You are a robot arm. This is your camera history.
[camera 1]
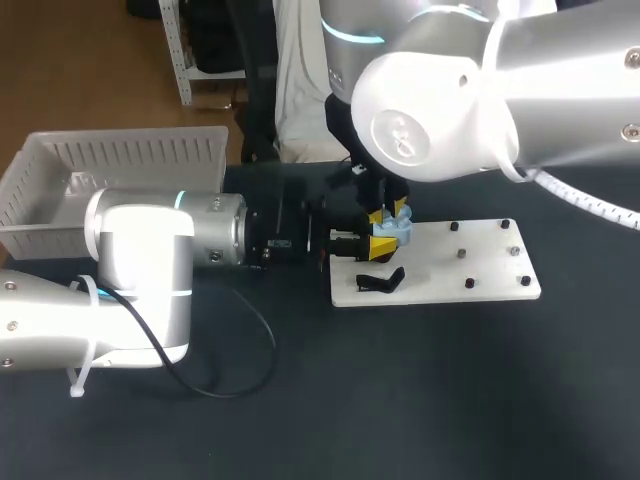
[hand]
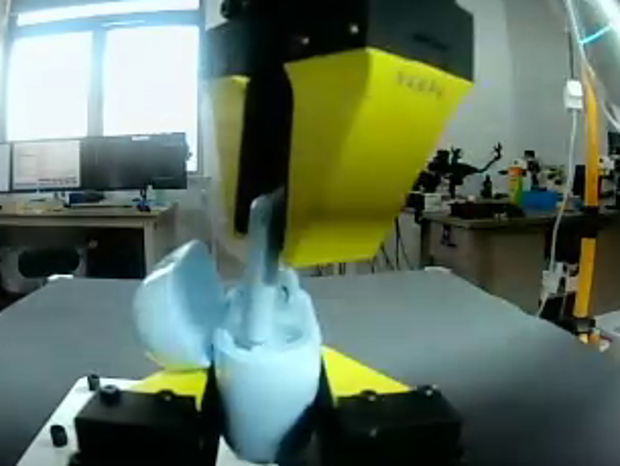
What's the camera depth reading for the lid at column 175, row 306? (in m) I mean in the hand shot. 0.09 meters
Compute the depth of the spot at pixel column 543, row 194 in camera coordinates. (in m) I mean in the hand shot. 1.87 meters
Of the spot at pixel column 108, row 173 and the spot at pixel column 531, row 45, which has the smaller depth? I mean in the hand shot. The spot at pixel column 108, row 173
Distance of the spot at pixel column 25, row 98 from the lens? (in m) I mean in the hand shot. 2.47 meters
